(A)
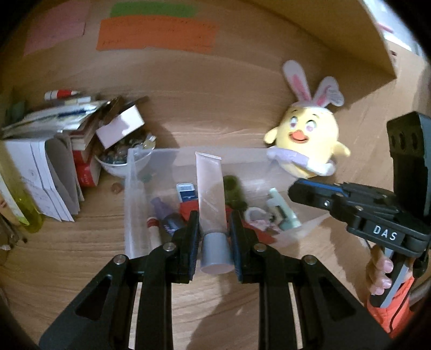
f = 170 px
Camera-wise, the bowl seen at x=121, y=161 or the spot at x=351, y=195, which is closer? the spot at x=351, y=195
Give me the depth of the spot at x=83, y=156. 0.177 metres
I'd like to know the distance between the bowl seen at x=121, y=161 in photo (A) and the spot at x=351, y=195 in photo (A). 0.296 metres
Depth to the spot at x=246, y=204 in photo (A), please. 0.229 metres
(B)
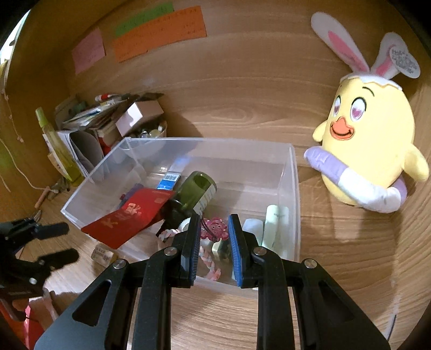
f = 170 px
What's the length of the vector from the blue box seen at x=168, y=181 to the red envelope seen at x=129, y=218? 0.105 metres
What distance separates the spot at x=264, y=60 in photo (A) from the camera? 0.278 metres
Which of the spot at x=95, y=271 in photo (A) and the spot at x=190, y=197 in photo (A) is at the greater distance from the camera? the spot at x=190, y=197 in photo (A)
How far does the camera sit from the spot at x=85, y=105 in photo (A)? 0.145 metres
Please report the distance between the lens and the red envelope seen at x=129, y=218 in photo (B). 0.157 metres
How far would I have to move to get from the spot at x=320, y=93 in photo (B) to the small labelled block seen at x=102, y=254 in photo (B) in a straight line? 0.418 metres
